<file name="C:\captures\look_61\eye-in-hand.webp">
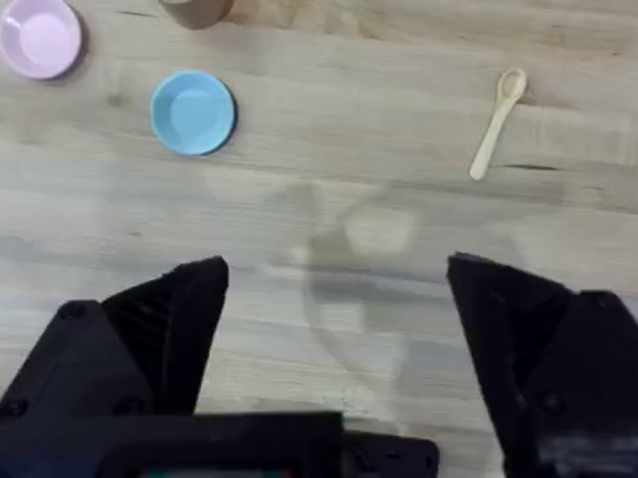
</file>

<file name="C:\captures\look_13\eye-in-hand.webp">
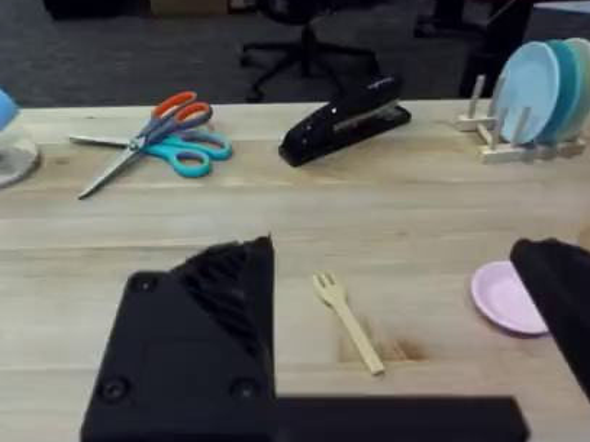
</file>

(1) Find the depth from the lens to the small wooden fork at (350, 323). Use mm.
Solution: 460 millimetres
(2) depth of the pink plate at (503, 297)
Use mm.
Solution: 481 millimetres
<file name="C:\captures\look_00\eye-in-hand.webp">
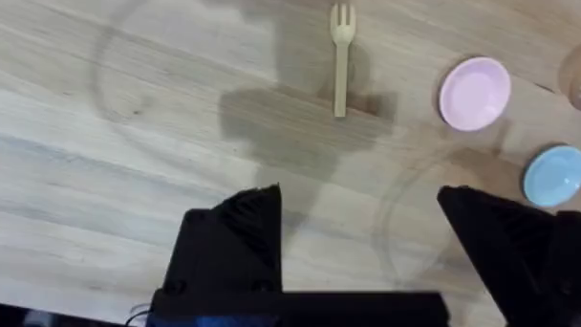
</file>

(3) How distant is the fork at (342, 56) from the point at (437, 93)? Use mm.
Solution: 117 millimetres
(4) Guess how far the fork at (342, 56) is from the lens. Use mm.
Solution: 366 millimetres
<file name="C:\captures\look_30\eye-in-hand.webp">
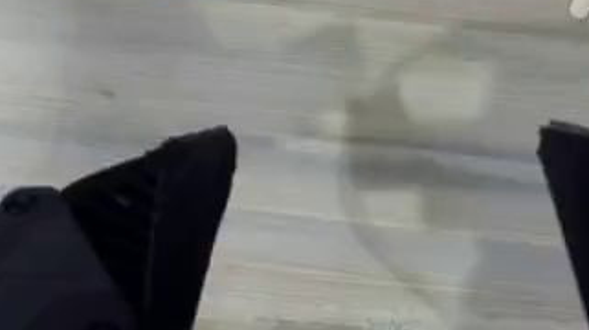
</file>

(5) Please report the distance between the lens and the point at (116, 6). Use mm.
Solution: 482 millimetres
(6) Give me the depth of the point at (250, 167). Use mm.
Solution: 485 millimetres
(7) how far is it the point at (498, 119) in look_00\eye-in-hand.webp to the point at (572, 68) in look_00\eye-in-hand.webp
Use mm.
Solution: 95 millimetres
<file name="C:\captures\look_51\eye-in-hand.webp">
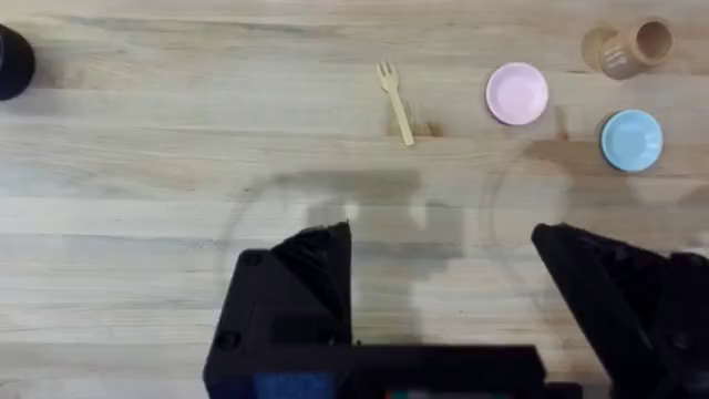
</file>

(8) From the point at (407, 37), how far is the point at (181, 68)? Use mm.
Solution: 289 millimetres
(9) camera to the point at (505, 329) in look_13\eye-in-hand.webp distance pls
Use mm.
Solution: 461 millimetres
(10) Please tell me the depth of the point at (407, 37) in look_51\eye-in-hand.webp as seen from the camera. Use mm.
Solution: 517 millimetres
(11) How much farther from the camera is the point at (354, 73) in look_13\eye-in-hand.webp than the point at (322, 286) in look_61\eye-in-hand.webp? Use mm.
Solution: 2036 millimetres
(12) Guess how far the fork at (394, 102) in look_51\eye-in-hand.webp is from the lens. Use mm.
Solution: 516 millimetres
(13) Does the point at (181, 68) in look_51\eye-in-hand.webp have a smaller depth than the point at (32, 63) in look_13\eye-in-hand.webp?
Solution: Yes
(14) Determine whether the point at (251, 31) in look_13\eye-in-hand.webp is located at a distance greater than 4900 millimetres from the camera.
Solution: No
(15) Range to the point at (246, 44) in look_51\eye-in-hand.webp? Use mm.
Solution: 510 millimetres
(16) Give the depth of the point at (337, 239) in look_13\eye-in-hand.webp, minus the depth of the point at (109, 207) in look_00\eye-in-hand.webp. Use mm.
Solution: 143 millimetres
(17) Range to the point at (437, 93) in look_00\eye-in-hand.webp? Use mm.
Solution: 392 millimetres
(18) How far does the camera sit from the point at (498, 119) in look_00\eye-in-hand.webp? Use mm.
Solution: 412 millimetres
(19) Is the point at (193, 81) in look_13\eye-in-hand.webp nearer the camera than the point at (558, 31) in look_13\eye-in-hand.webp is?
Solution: Yes
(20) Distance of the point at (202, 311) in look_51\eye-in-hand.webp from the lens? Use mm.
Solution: 512 millimetres
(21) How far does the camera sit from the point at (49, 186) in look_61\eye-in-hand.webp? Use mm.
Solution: 482 millimetres
